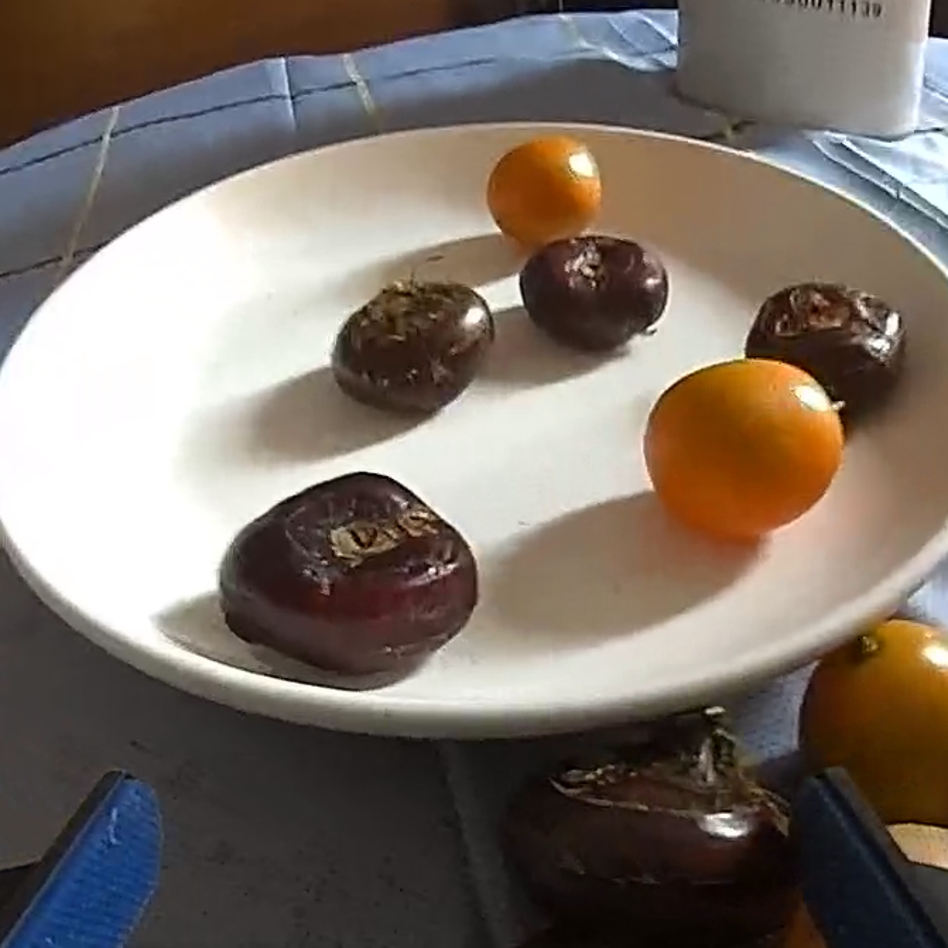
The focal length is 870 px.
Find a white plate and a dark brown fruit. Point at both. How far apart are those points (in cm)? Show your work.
White plate: pixel (167, 396), depth ≈ 22.9 cm
Dark brown fruit: pixel (355, 574), depth ≈ 15.0 cm
Offset across the image ≈ 8.0 cm
Depth offset = 22.9 - 15.0 = 7.9 cm
Total distance = √(offset across the image² + depth offset²) = √(8.0² + 7.9²) = 11.2 cm
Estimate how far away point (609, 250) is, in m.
0.232
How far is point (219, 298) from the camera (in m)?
0.260
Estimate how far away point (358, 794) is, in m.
0.155
